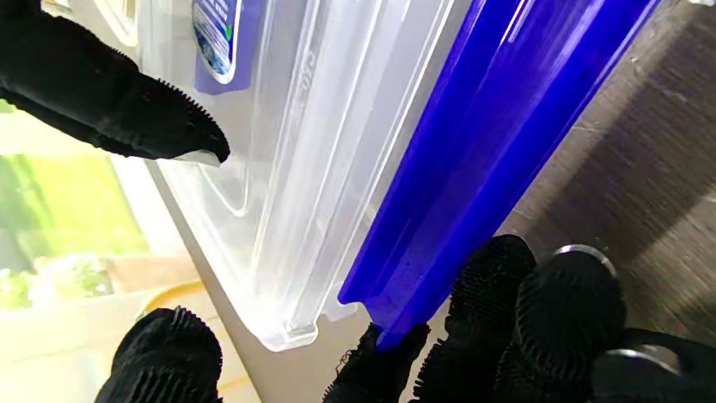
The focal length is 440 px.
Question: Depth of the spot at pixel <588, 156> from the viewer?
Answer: 12 centimetres

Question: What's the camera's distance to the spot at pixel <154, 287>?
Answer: 44 centimetres

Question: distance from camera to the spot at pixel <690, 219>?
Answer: 10 centimetres

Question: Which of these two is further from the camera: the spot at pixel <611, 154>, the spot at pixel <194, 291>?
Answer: The spot at pixel <194, 291>

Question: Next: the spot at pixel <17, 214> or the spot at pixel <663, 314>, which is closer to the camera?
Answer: The spot at pixel <663, 314>

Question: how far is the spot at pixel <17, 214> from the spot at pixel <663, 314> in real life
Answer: 50 centimetres

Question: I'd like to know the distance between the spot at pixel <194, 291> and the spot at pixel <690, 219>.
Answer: 44 centimetres

